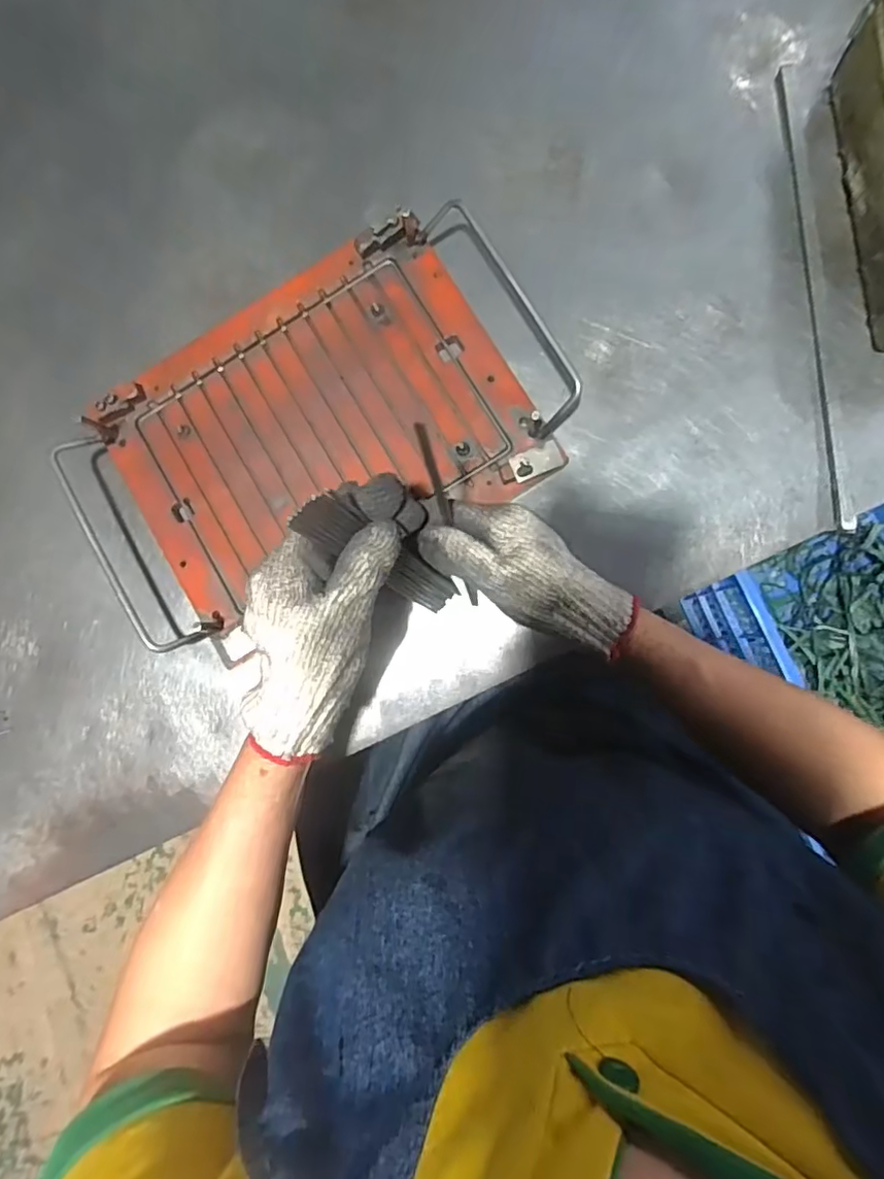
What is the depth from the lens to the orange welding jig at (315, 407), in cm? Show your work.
Edge pixels: (102, 570), (535, 307)
True span parallel to the image plane ~ 39.6 cm
Span in the image = sqrt((535 - 102)**2 + (570 - 307)**2) = 507 px
Focal length ~ 590 px
Depth = focal length * true span / span in the image = 590 * 39.6 / 507 = 46.1 cm
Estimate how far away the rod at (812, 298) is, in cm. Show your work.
Edge pixels: (783, 66), (846, 529)
True span parallel to the image plane ~ 35.2 cm
Span in the image = sqrt((846 - 783)**2 + (529 - 66)**2) = 467 px
Depth = focal length * true span / span in the image = 590 * 35.2 / 467 = 44.5 cm
